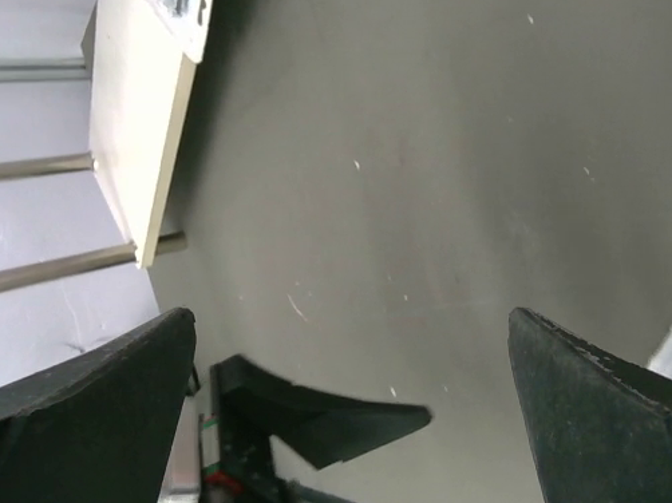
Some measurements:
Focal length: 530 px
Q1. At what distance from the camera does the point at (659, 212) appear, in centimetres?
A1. 23.6 centimetres

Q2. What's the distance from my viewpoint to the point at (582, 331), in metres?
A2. 0.281 metres

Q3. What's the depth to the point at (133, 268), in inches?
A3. 36.6 inches

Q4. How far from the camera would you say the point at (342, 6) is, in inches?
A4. 14.7 inches

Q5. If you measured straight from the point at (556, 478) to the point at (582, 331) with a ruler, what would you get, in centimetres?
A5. 19.1 centimetres

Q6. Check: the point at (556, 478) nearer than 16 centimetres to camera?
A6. yes

